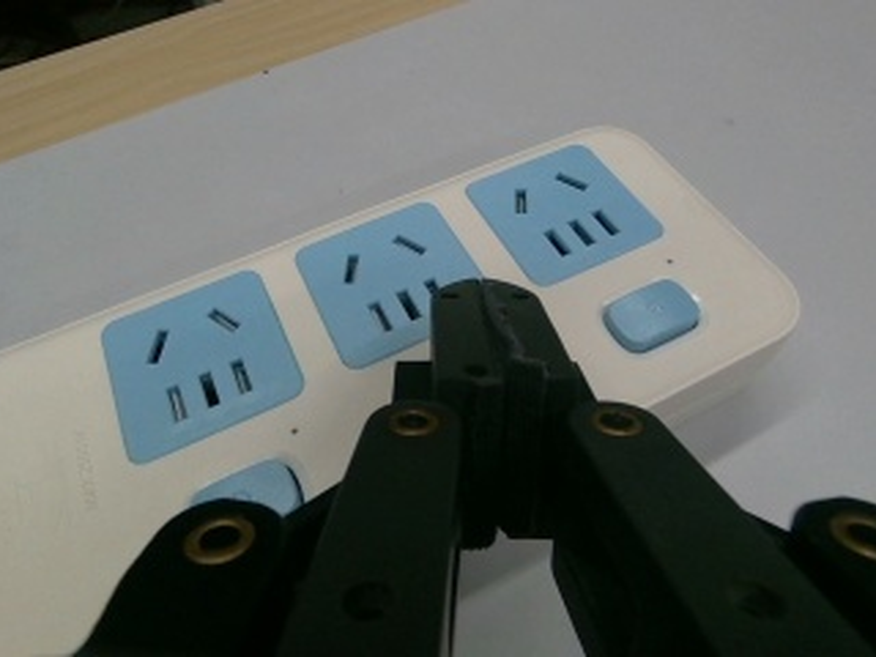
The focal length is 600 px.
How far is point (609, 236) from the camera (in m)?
0.13
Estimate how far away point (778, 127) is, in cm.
19.0
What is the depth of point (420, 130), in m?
0.20
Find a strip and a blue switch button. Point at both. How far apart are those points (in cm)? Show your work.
Strip: at (23, 464), depth ≈ 10.6 cm
Blue switch button: at (650, 316), depth ≈ 11.6 cm
Gap across the image ≈ 11.9 cm
Depth gap = 11.6 − 10.6 = 1.0 cm
Total distance = √(gap across the image² + depth gap²) = √(11.9² + 1.0²) = 11.9 cm
